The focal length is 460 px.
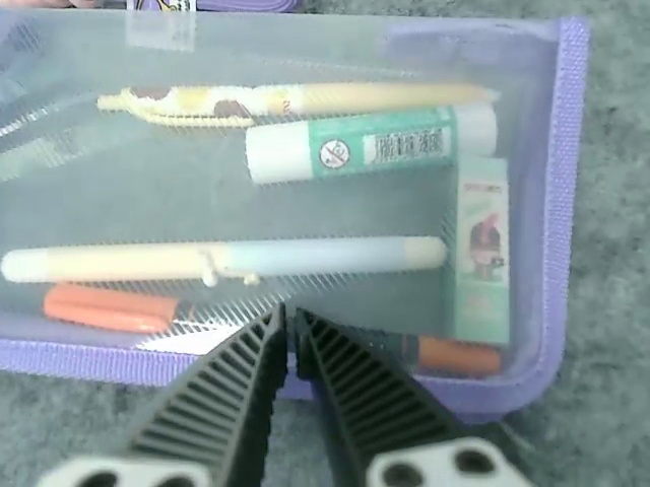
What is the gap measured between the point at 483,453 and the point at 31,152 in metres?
0.18

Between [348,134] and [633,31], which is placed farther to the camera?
[633,31]

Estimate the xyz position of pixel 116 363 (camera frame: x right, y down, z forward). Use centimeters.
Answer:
(-6.0, 3.5, 13.4)

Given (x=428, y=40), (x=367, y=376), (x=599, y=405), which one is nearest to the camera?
(x=367, y=376)

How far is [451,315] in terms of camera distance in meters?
0.15

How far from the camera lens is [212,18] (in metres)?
0.19

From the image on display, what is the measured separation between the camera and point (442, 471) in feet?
0.23

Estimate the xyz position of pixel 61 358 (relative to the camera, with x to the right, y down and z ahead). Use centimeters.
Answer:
(-7.7, 3.4, 13.5)

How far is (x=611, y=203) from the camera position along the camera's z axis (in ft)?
0.54

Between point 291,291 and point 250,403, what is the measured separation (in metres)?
0.06

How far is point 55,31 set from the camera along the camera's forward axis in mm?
190

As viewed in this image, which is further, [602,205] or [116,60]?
[116,60]

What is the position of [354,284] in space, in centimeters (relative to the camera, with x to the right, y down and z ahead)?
(1.0, 1.3, 14.8)

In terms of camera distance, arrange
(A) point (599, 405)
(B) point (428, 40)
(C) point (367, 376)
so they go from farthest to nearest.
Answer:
(B) point (428, 40) > (A) point (599, 405) > (C) point (367, 376)

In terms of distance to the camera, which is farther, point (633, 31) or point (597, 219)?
point (633, 31)

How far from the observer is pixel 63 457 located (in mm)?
147

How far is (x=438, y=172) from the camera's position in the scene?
162mm

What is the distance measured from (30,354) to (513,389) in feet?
0.47

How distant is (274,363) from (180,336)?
0.05 meters

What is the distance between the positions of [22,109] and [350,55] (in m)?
0.13

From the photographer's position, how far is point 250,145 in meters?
0.17

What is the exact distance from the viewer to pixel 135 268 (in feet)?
0.50

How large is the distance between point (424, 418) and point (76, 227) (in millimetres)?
141
